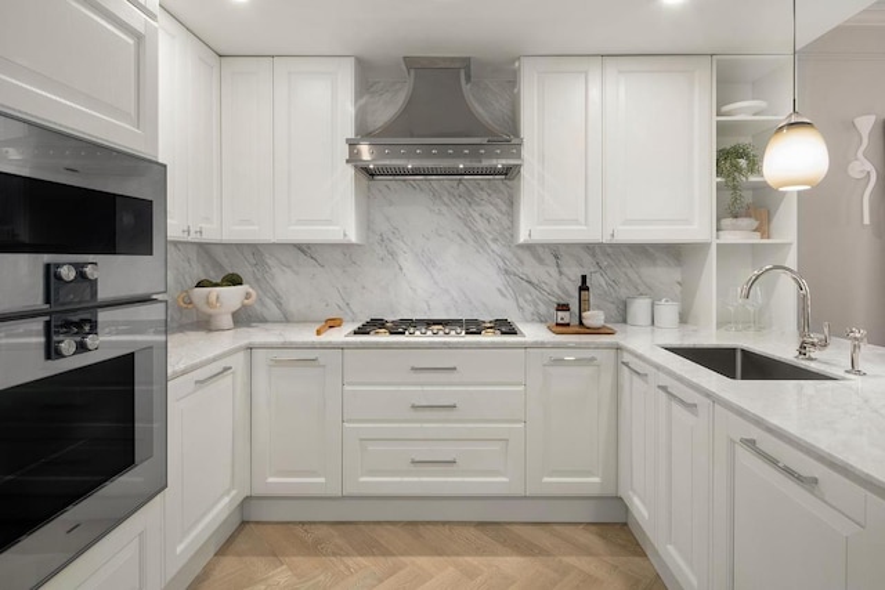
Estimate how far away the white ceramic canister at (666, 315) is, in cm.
285.7
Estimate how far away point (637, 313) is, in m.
2.98
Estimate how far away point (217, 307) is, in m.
2.66
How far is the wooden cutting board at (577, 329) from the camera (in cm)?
273.3
